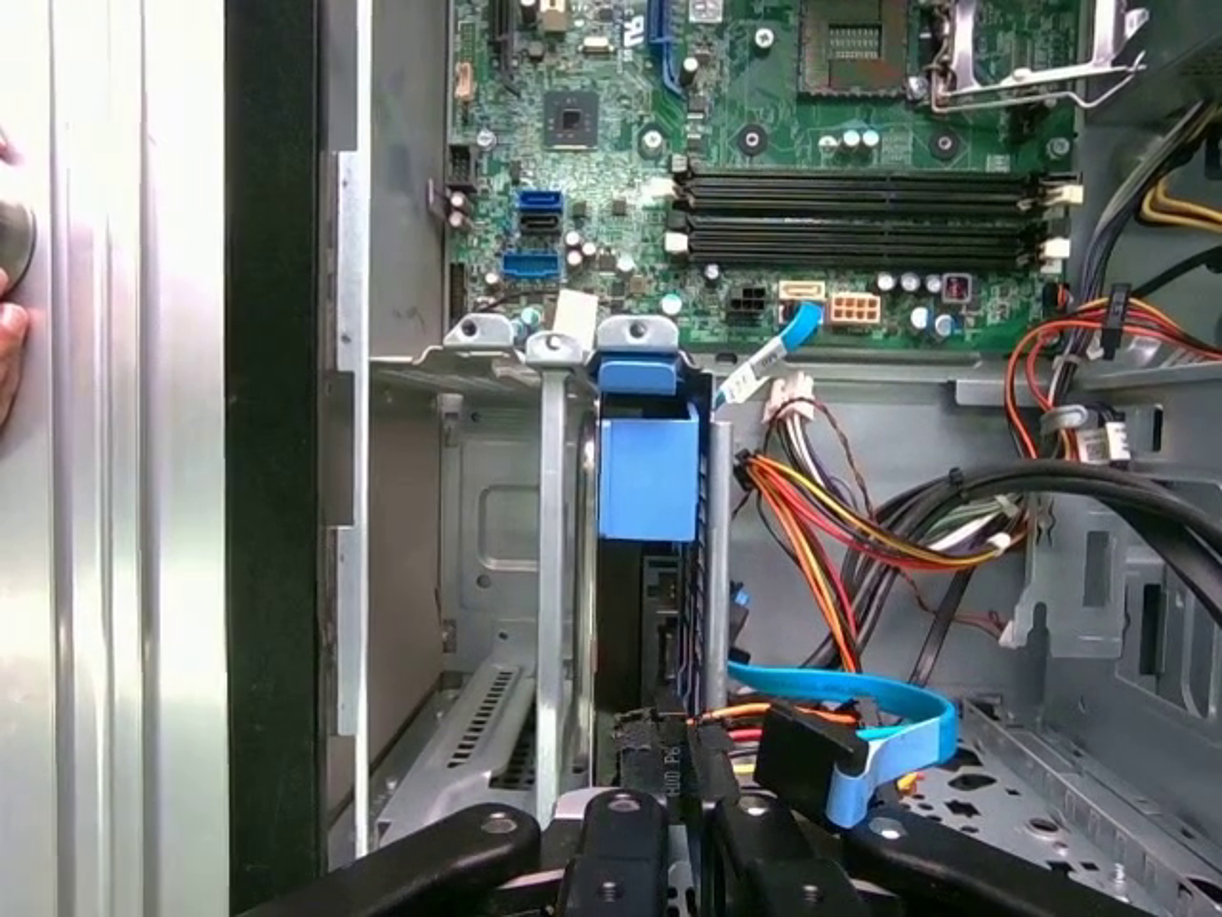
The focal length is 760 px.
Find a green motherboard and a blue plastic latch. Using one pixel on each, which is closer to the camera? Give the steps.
Green motherboard: at (587, 100), depth ≈ 29.9 cm
Blue plastic latch: at (652, 457), depth ≈ 16.5 cm
Depths: 16.5 < 29.9
Closer to the camera: blue plastic latch
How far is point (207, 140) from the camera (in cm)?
32.2
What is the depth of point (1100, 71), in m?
0.27
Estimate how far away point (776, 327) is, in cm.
30.2
